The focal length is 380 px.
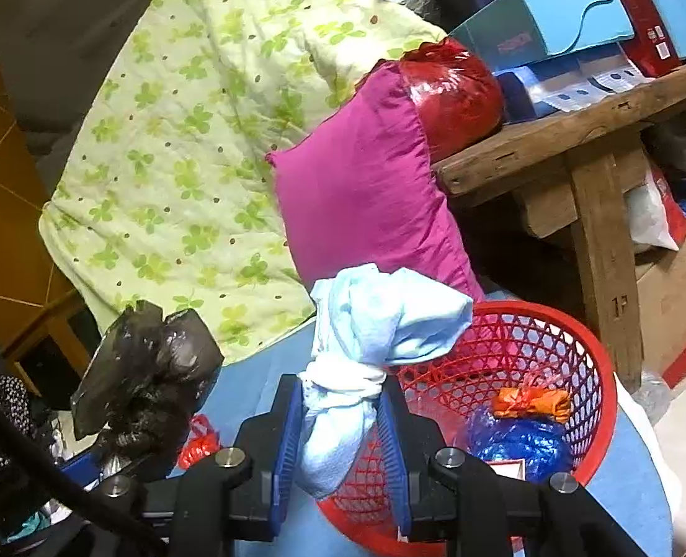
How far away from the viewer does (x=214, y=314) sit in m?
1.090

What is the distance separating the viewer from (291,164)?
553mm

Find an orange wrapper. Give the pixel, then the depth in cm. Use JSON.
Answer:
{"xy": [530, 400], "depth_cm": 28.1}

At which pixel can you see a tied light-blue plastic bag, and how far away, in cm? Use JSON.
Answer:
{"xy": [365, 348], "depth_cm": 10.8}

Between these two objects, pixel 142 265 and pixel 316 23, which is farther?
pixel 142 265

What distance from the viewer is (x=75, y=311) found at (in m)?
1.152

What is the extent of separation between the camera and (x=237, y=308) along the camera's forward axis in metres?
1.088

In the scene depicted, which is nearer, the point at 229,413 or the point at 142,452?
the point at 142,452

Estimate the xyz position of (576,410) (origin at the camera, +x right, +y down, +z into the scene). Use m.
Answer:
(0.197, 0.109, 0.263)

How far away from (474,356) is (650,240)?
1.624ft

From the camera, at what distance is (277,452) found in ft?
0.269

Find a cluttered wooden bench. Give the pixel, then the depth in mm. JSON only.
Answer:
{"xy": [576, 126], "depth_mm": 397}

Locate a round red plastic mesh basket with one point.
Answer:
(586, 374)

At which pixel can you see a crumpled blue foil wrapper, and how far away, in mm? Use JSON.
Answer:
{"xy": [526, 445], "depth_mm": 263}

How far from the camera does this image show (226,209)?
1.156 meters

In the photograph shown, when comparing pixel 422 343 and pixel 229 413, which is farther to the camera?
pixel 229 413

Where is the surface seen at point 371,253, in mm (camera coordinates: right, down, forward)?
(31, -27, 420)

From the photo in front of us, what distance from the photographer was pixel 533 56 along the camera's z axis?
0.414 metres

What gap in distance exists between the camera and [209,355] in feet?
0.671

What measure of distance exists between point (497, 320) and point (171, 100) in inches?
47.59

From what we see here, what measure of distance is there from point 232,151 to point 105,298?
0.643 meters

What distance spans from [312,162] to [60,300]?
1.154 m
